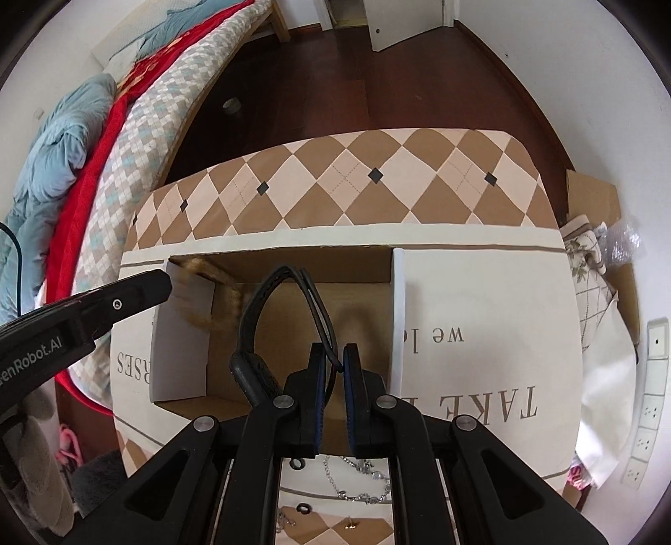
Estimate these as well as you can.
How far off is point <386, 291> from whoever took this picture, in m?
Somewhere near 0.206 m.

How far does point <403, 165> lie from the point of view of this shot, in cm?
About 23.3 cm.

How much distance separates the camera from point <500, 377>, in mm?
Around 170 mm.

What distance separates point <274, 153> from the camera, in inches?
Point <274, 153> sits about 10.6 in away.

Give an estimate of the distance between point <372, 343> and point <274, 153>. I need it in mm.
Around 235 mm.

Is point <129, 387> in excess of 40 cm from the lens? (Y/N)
N

